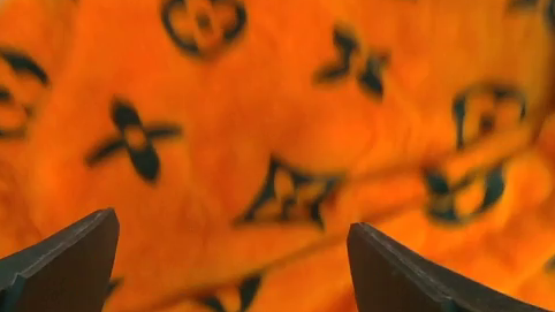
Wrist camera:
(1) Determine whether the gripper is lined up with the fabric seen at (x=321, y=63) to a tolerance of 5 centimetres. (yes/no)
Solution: no
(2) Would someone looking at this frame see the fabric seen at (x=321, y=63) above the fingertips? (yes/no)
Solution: yes
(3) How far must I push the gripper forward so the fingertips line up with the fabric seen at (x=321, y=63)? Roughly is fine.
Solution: about 16 centimetres
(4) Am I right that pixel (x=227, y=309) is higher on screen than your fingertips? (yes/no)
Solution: no
